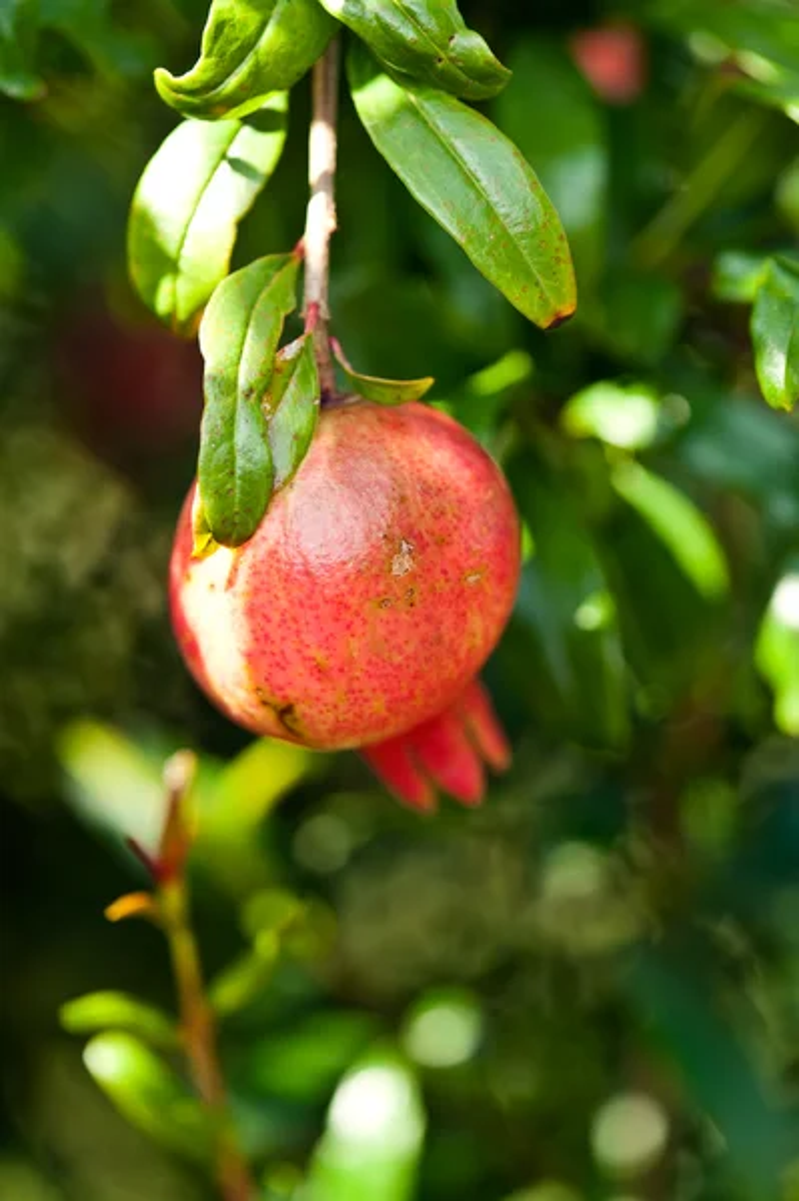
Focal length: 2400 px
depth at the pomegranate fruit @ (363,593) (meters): 0.503
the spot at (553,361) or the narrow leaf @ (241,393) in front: narrow leaf @ (241,393)
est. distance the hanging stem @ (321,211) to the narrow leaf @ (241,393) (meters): 0.052
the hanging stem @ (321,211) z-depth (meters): 0.510
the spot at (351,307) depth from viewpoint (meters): 0.674
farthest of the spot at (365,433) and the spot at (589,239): spot at (589,239)
